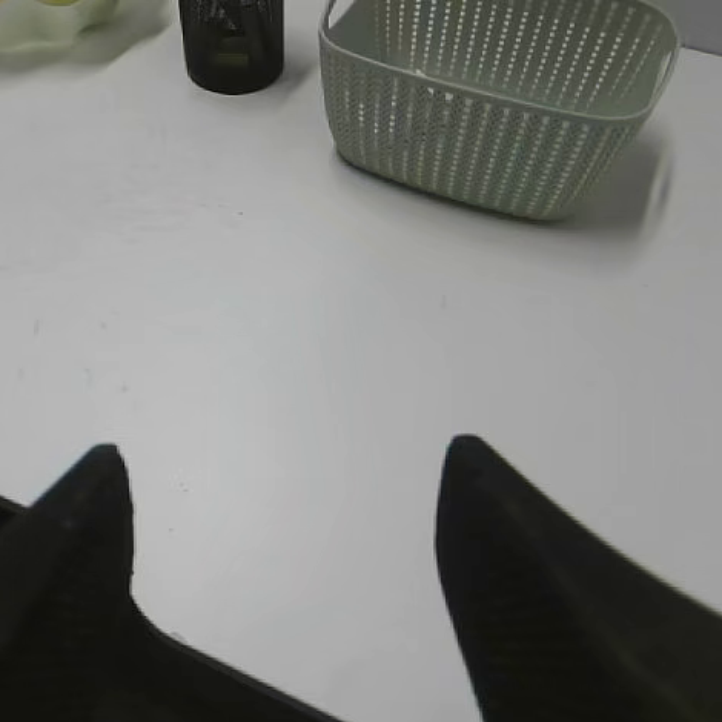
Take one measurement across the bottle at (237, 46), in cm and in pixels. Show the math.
Physical span: about 7.3 cm
Edges: (185, 46), (283, 46)
Apparent span = 283 - 185 = 98 px
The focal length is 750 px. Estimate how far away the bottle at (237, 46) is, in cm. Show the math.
Distance from the camera = focal length * physical span / apparent span = 750 * 7.3 / 98 = 55.9 cm
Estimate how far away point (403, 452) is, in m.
0.380
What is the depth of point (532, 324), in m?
0.432
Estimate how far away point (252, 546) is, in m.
0.350
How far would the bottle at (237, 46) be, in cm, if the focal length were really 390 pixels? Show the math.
Distance from the camera = focal length * physical span / apparent span = 390 * 7.3 / 98 = 29.1 cm
